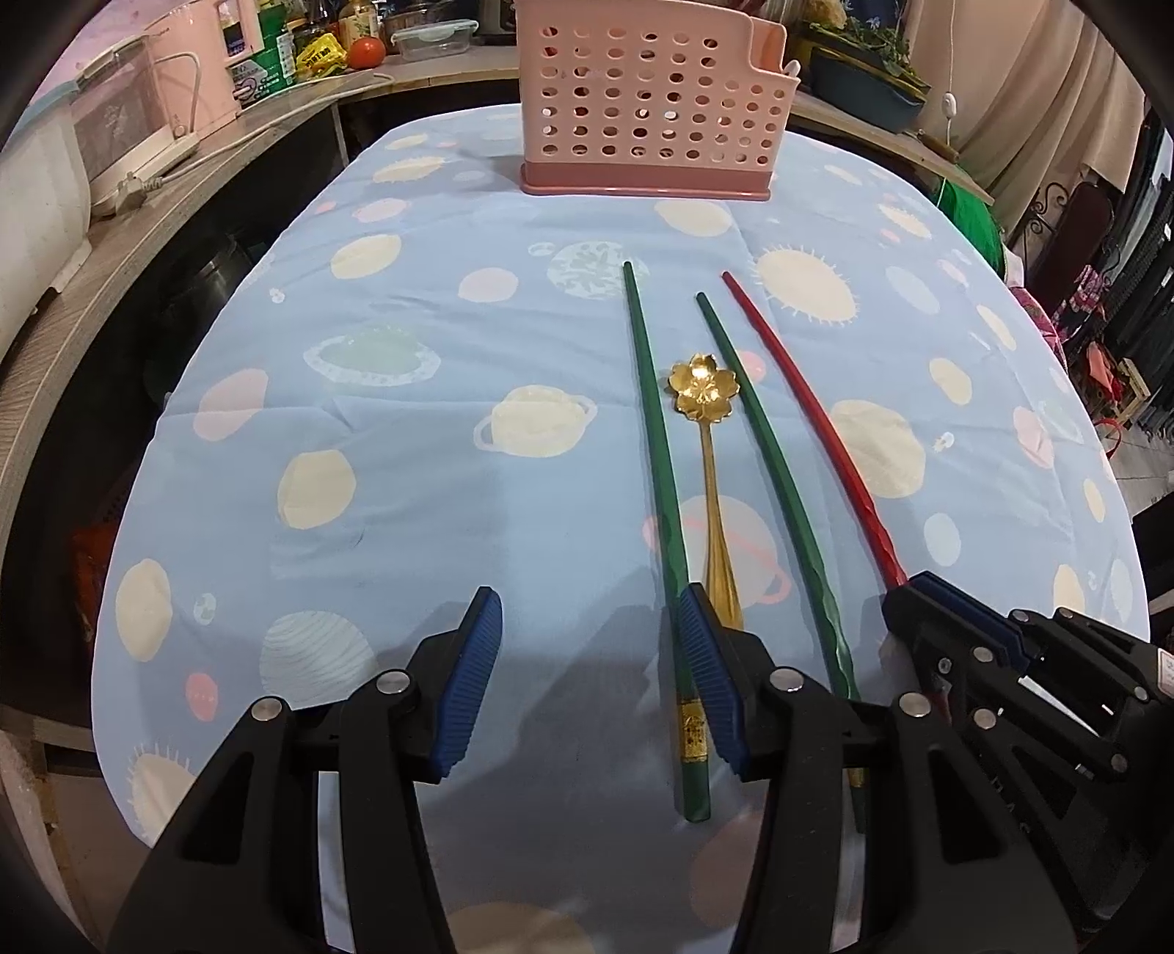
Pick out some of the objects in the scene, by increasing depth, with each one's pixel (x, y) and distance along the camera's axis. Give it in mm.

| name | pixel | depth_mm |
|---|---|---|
| green chopstick | [695, 795] | 105 |
| green chopstick | [836, 651] | 126 |
| red chopstick | [880, 542] | 146 |
| gold flower spoon | [704, 392] | 171 |

